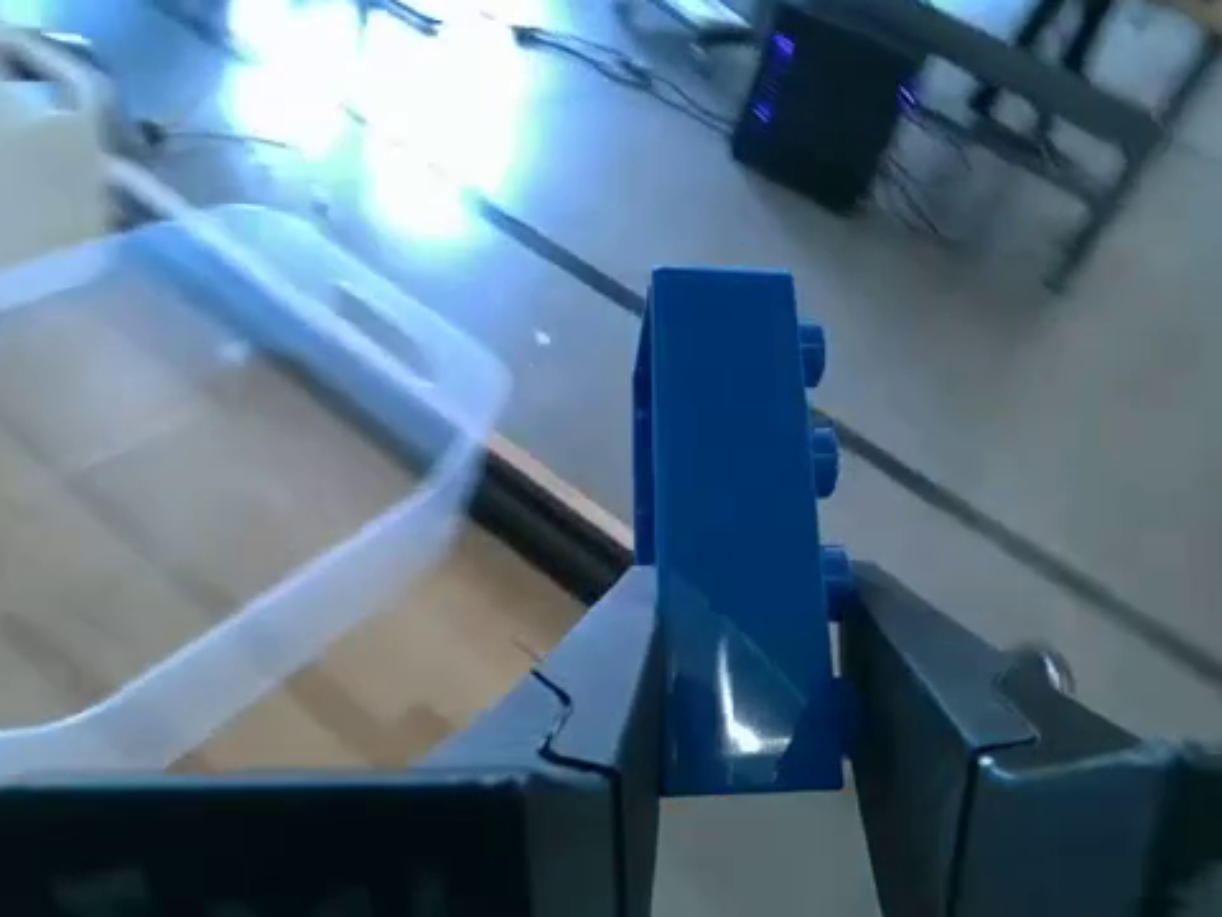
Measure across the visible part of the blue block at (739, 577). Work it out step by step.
Physical span ≈ 6.4 cm
Endpoints: (725, 270), (749, 789)
Apparent span = √((749 - 725)² + (789 - 270)²) = 520 px
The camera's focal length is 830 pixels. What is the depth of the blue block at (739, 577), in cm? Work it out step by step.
Depth = focal length · physical span / apparent span = 830 · 6.4 / 520 = 10.2 cm
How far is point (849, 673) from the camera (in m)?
0.088
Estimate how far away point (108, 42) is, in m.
2.290
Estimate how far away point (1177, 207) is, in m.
3.449
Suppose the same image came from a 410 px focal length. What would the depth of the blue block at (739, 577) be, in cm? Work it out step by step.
Depth = focal length · physical span / apparent span = 410 · 6.4 / 520 = 5.0 cm
